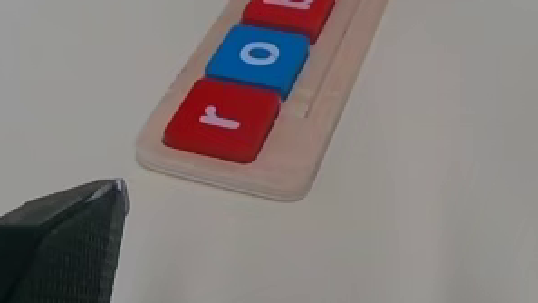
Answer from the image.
The real width of the red block at (223, 122) is roughly 0.035 m.
Seen from the camera, the blue block at (256, 55) lies at a depth of 0.279 m.
The depth of the red block at (223, 122) is 0.252 m.
